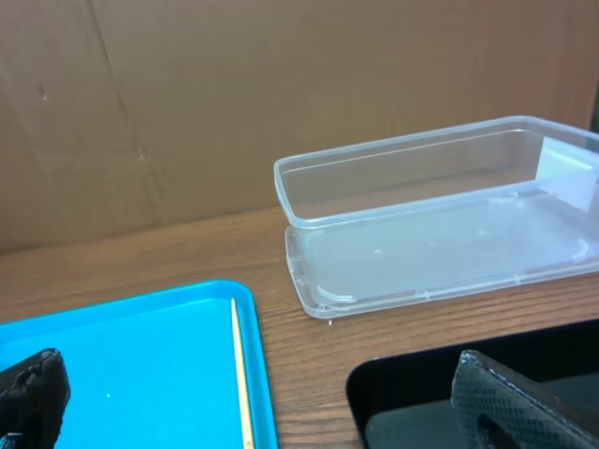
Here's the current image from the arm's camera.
Q1. What depth does the camera see the surface at 492,251 at? Give it in centimeters. Reply in plain English.
A1. That's 38.8 centimetres.

Q2. So how far is the surface at 492,251 from the surface at 393,236? Give it in centimeters. Reply in plain English.
A2. I'd say 10.1 centimetres.

Q3. How much distance lies between the surface at 0,77 and the surface at 542,226, point to point? Give it in centimeters. Reply in plain English.
A3. Roughly 65.6 centimetres.

Q4. What depth does the camera see the surface at 190,395 at? Give it in centimeters. Reply in plain English.
A4. Close to 31.9 centimetres.

